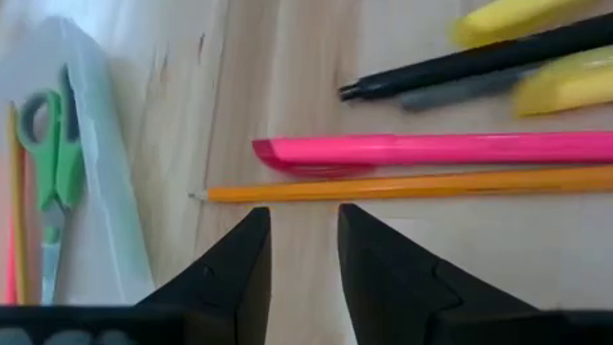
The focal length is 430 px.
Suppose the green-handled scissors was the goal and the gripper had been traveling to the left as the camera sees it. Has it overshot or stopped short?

stopped short

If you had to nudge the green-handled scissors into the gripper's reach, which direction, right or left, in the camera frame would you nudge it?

right

